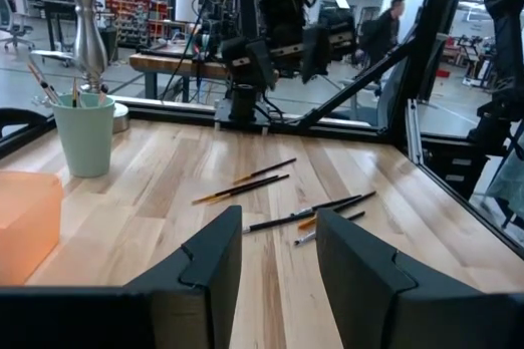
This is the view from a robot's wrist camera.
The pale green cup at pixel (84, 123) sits 436 millimeters from the camera.
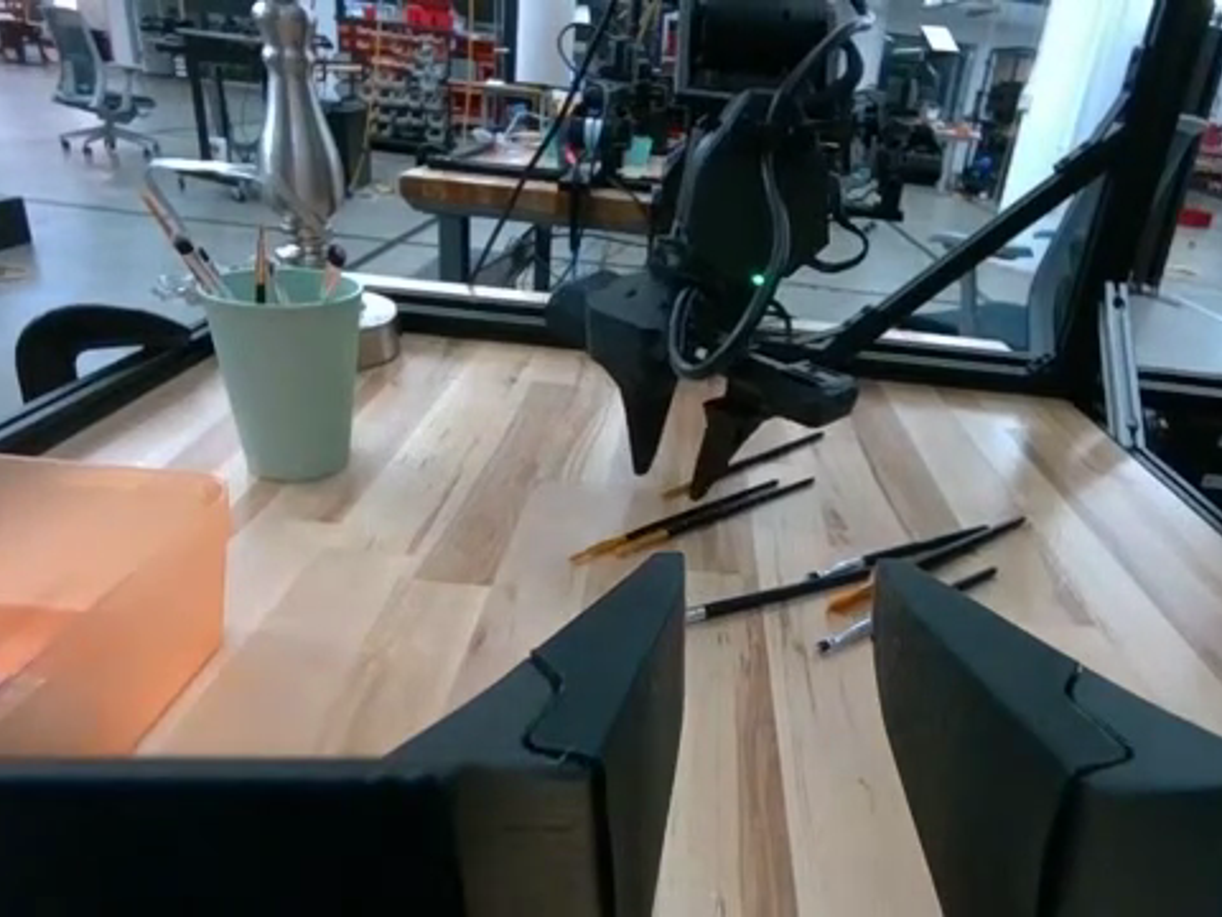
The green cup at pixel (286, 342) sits 434 millimeters from the camera.
